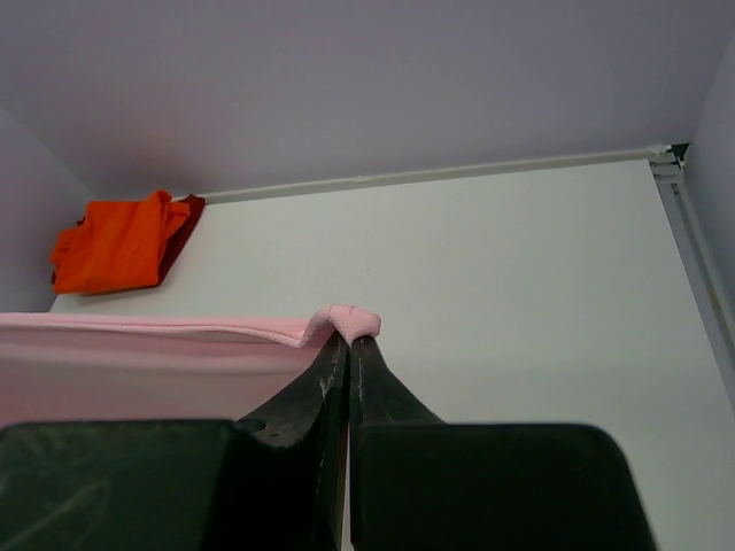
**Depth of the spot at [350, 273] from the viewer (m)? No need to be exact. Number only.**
0.74

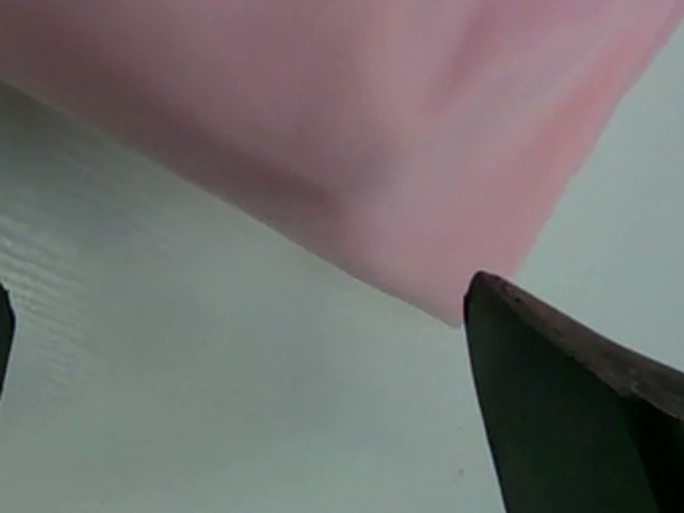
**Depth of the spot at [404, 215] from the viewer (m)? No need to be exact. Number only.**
0.22

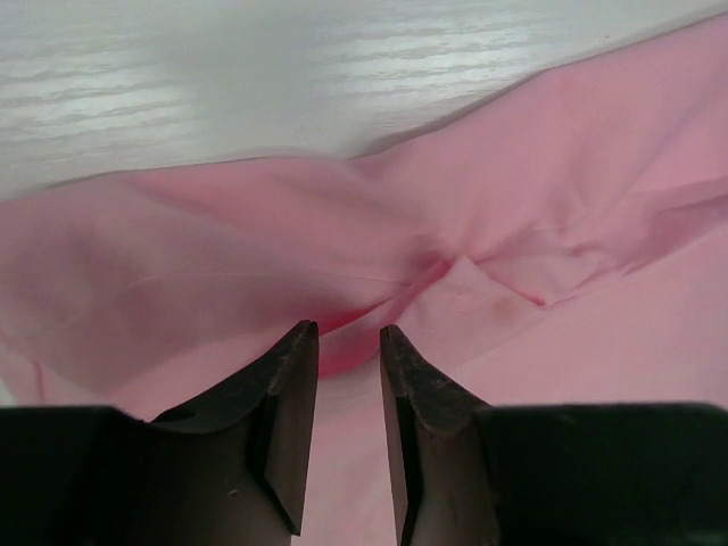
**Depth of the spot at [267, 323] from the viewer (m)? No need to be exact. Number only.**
0.16

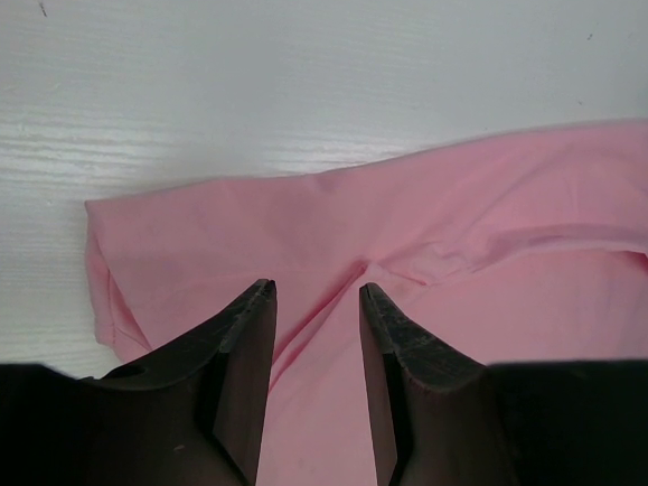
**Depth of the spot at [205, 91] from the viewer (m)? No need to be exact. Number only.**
0.24

